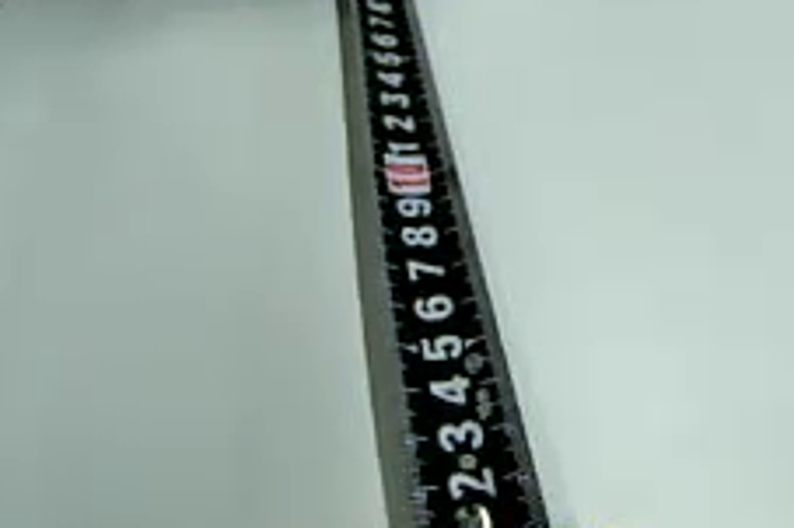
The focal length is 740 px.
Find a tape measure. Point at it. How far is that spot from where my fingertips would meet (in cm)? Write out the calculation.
Where the fingertips would meet: pixel (518, 510), depth ≈ 12.5 cm
Tape measure: pixel (452, 428), depth ≈ 12.9 cm
Ahead = object depth - fingertip depth = 12.9 - 12.5 = 0.4 cm
Right of the fingertips ≈ -1.2 cm
Down from the fingertips ≈ -1.5 cm
Distance = √(ahead² + right² + down²) = √(0.4² + (-1.2)² + (-1.5)²) = 2.0 cm
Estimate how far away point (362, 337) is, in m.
0.162
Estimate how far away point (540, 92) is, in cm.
21.9
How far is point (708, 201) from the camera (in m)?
0.191
